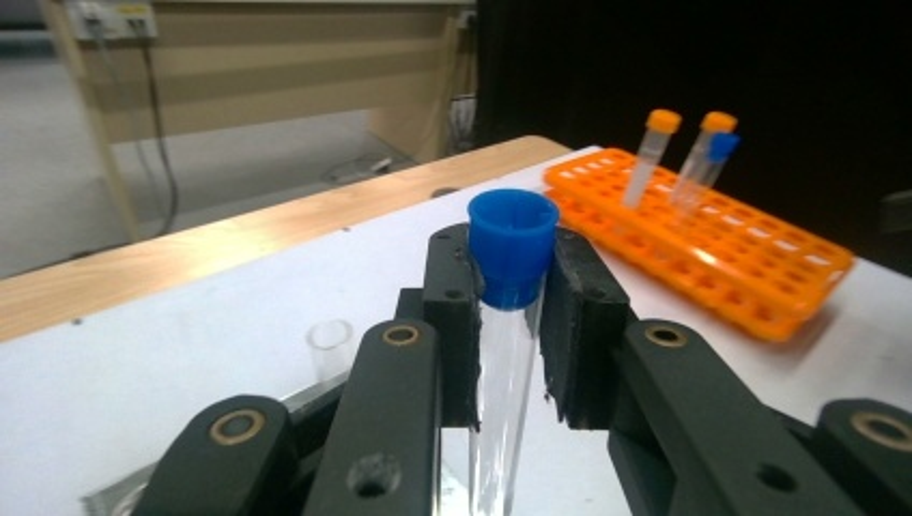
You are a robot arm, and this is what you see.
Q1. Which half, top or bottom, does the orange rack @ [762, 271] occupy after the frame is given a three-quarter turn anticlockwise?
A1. bottom

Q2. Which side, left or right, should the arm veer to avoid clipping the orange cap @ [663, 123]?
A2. left

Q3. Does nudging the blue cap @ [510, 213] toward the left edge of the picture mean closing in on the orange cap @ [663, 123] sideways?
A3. no

